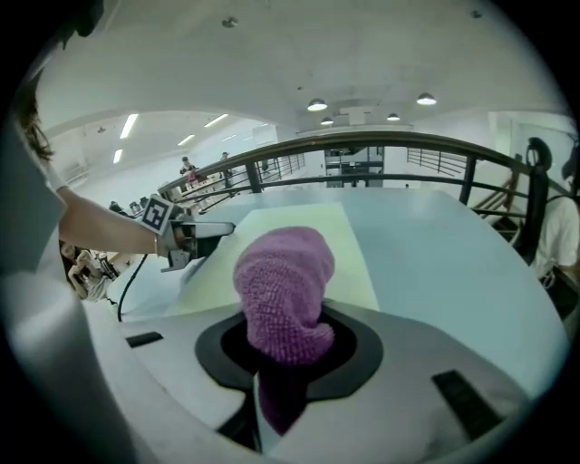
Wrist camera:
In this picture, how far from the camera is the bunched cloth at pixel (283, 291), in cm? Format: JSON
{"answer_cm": 6.4}
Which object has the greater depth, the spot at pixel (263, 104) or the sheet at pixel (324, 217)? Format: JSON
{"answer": "spot at pixel (263, 104)"}
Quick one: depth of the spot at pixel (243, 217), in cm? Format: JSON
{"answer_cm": 50.4}
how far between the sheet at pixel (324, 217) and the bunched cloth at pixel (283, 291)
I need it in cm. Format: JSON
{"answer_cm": 23.8}
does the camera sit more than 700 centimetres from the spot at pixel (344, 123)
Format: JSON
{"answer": false}
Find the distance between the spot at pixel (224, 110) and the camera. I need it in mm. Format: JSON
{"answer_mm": 2188}
